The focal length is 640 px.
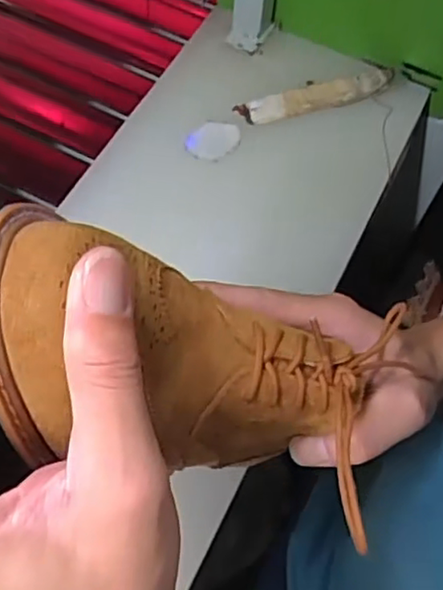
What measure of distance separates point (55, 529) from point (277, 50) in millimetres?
566

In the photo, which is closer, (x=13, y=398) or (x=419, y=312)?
(x=13, y=398)

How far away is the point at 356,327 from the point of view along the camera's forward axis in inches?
13.33

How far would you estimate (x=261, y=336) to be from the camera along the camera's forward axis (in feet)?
0.887

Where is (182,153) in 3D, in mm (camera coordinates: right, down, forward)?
(-35, -126, 569)

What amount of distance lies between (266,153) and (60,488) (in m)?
0.433

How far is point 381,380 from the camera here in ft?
1.089

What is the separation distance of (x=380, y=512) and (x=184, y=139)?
0.356m

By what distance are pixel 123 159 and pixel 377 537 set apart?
358mm

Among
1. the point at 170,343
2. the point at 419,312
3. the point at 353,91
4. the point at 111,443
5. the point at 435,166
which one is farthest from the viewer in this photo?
the point at 419,312

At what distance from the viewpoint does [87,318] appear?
0.188 metres

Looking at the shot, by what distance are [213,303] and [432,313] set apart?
1.865 ft

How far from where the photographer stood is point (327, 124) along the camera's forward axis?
59.5 centimetres

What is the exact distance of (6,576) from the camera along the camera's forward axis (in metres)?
0.175

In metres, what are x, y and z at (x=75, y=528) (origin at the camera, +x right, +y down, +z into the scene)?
(-0.043, 0.068, 0.186)

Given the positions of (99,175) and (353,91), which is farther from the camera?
(353,91)

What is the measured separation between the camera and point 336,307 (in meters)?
0.339

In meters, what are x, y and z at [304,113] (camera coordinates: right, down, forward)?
(0.078, -0.170, 0.596)

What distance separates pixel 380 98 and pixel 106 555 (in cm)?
53.0

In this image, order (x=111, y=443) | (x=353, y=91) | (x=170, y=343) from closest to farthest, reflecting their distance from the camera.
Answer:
(x=111, y=443), (x=170, y=343), (x=353, y=91)

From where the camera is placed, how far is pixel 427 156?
692 millimetres

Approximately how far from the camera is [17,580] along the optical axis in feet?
0.578

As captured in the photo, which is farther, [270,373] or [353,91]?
[353,91]
